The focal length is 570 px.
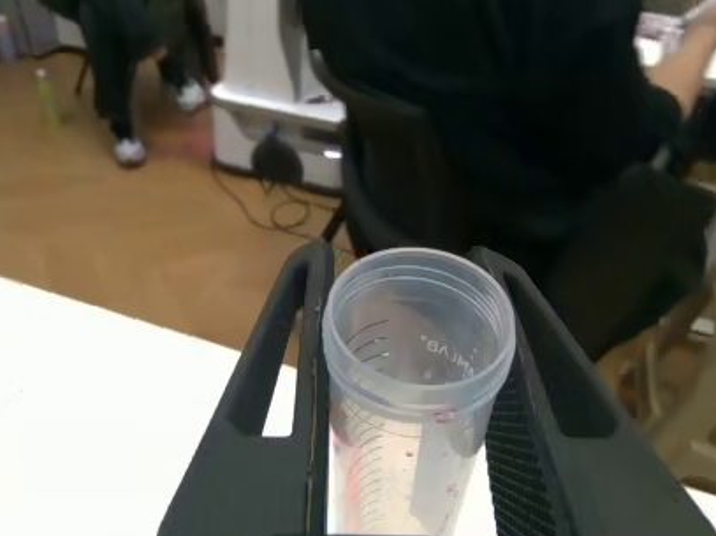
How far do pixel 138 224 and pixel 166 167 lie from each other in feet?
1.222

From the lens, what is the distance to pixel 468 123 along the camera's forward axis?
71.3 centimetres

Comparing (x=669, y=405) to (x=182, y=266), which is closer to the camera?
(x=669, y=405)

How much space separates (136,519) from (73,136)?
2.303m

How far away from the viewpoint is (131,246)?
1744 mm

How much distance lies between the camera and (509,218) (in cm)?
79.5

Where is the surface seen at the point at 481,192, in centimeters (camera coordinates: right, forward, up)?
(17.0, 79.1, 10.3)

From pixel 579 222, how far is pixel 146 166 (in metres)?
1.779

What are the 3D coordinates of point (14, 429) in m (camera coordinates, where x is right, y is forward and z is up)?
(-0.237, 0.386, -0.112)

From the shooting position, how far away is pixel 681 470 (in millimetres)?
1095

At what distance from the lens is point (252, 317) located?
1539mm

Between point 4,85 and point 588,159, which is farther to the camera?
point 4,85

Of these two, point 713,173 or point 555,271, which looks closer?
point 555,271

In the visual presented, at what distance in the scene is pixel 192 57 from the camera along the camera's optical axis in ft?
7.797

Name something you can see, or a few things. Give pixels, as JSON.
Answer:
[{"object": "tube", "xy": [417, 391]}]

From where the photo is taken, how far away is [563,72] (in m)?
0.634

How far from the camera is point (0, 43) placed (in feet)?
9.239

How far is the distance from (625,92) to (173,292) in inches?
50.34
